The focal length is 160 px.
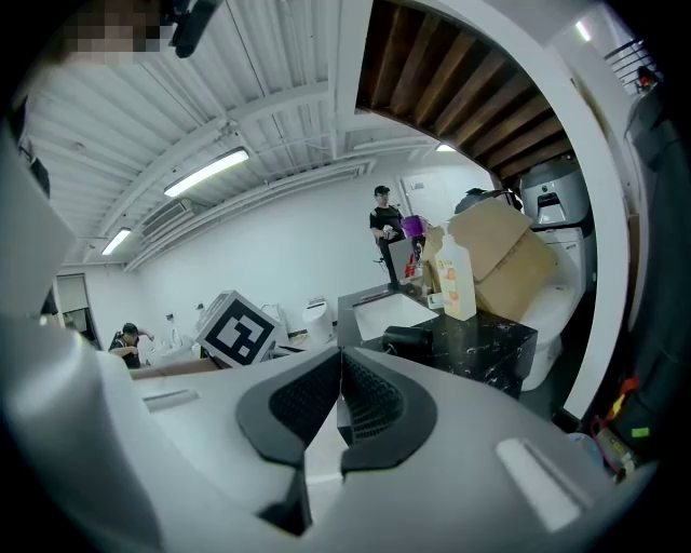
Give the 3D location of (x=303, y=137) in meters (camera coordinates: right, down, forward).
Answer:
(-0.518, -1.719, 1.694)

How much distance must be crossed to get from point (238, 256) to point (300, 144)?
221.9 centimetres

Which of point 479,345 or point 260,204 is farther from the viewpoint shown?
point 260,204

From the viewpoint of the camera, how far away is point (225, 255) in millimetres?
2722

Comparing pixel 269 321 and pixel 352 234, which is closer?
pixel 269 321

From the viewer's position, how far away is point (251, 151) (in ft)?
5.188

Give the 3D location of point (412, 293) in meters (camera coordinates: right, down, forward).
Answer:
(0.374, 0.113, 0.851)

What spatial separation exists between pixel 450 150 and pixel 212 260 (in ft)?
17.006

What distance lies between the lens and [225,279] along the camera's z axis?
2.750 metres

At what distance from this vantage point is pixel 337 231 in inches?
110.85

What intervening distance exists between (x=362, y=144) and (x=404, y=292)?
2.261m

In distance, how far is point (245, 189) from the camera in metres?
2.614

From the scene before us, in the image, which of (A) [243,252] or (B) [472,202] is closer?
(B) [472,202]

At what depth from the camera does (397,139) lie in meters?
2.017

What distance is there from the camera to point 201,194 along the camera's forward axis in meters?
2.144

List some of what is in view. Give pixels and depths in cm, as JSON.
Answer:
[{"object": "hair dryer", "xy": [412, 339], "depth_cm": 36.2}]

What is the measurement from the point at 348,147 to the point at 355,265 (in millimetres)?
1969

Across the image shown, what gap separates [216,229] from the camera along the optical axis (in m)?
2.677
